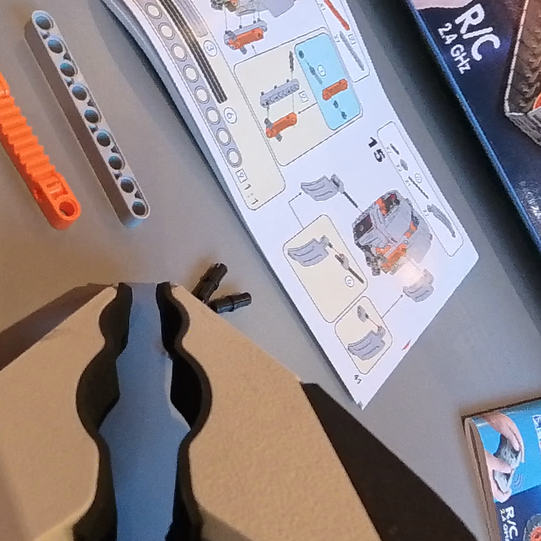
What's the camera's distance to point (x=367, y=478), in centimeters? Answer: ~7.9 centimeters.
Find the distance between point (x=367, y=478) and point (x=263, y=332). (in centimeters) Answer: ~10.6 centimeters.
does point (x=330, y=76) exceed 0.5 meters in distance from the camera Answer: Nope.
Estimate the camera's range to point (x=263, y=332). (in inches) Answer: ~7.2 inches.
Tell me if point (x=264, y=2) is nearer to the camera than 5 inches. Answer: Nope.
